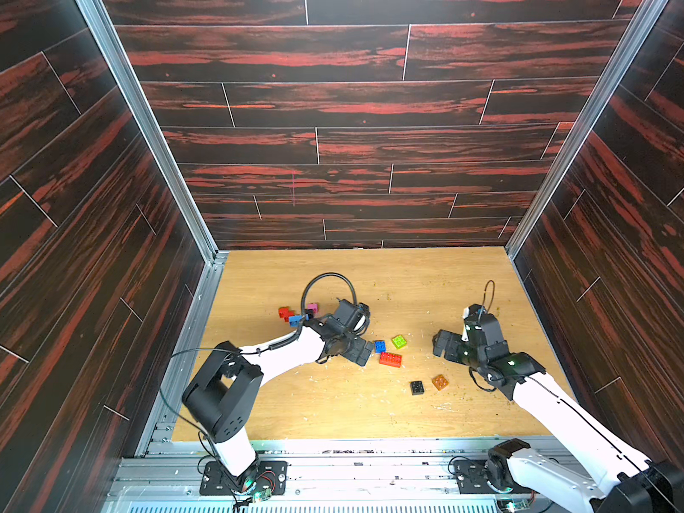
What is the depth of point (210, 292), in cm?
114.0
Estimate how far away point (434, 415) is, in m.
0.85
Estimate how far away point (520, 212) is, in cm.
111.5
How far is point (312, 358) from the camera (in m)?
0.63
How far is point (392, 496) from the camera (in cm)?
73.7
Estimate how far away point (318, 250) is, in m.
1.25
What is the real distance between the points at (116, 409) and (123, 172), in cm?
58.6
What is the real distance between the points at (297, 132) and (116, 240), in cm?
54.0
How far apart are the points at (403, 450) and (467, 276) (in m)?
0.65
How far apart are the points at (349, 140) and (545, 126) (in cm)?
54.6
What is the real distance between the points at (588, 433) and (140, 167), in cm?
113.0
